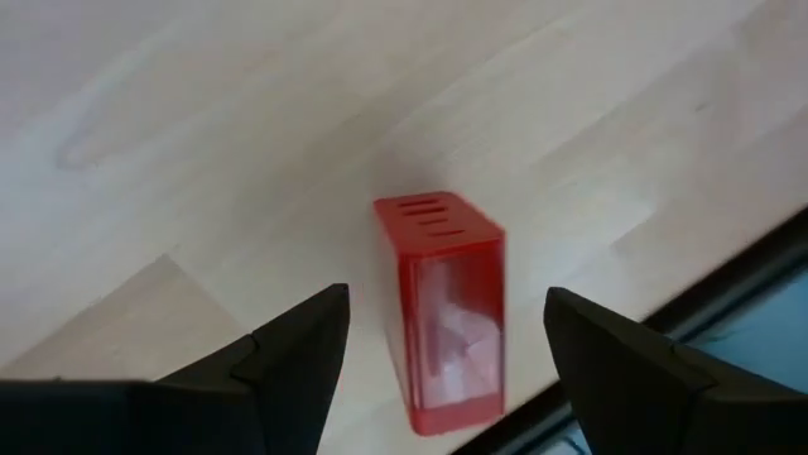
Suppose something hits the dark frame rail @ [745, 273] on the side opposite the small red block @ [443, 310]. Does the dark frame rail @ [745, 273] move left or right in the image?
Left
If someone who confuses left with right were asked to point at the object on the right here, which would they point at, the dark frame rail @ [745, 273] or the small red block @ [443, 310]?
The small red block
